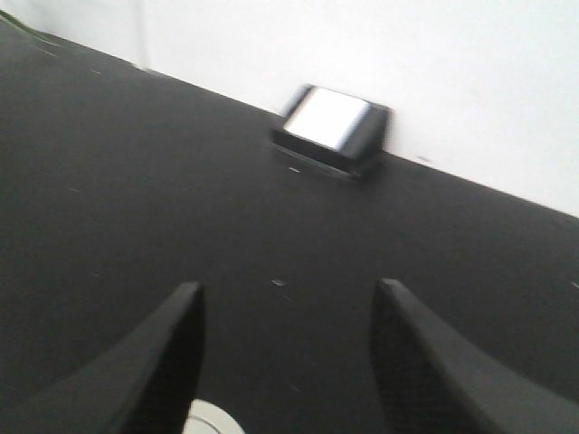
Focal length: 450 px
Q: Tell me how far into the scene the surface at (517, 30) sits, measured from the camera. Round it.
A: around 48 centimetres
Q: Tell me how far into the scene the surface at (314, 363) sits, measured from the camera. Round it.
A: around 35 centimetres
Q: Tell me how far into the scene the surface at (424, 284) sits, measured from the camera. Round it.
A: around 43 centimetres
Q: Tell me how far into the scene the surface at (152, 163) sits, measured from the camera. Round it.
A: around 61 centimetres
Q: Tell me how far into the scene the surface at (524, 56) sits, measured from the camera. Round it.
A: around 48 centimetres
